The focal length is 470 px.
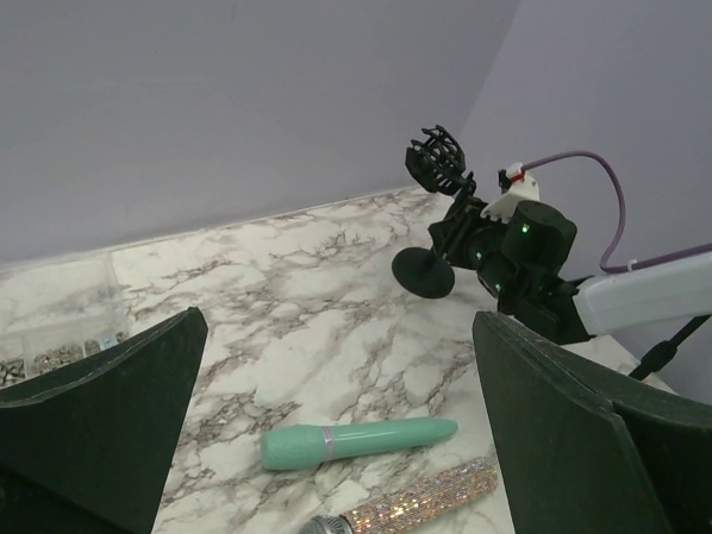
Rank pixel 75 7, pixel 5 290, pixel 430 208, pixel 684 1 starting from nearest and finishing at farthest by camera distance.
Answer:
pixel 75 7 → pixel 5 290 → pixel 684 1 → pixel 430 208

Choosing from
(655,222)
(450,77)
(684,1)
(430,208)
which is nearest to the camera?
(684,1)

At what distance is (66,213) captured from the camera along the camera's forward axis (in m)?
0.592

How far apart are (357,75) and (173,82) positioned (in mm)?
284

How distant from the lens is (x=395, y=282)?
2.494ft

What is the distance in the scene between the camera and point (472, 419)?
1.979 ft

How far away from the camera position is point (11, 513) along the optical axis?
6.8 cm

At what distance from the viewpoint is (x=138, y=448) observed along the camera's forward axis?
10.4cm

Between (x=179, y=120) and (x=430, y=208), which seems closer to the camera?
(x=179, y=120)

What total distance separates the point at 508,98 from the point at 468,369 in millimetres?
540

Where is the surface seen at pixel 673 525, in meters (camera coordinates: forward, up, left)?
(0.061, -0.034, -0.042)

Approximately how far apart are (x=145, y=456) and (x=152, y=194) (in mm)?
606

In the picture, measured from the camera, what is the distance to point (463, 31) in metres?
0.790

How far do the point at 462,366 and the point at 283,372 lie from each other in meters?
0.256

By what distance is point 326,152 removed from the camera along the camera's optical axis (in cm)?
79.3

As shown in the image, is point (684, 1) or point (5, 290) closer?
point (5, 290)

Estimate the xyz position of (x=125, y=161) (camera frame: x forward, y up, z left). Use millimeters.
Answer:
(592, 135, 293)

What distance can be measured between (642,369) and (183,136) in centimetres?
69.3

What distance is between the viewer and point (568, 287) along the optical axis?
1.679ft

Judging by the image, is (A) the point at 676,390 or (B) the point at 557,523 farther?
(A) the point at 676,390

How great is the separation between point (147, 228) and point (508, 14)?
718mm

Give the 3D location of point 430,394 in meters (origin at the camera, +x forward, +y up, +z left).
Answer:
(0.615, -0.168, -0.098)

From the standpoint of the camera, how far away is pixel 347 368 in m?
0.611
